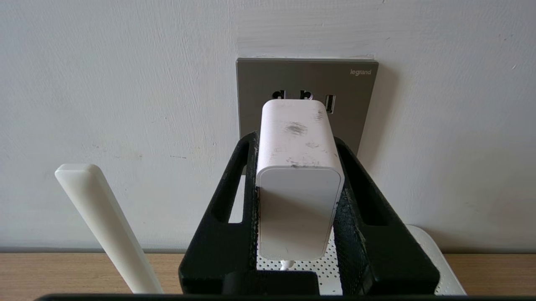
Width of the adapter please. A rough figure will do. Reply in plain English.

Just about 0.03 metres.

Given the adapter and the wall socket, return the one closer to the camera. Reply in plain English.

That would be the adapter.

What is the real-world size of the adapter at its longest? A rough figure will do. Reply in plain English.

My estimate is 0.07 metres.

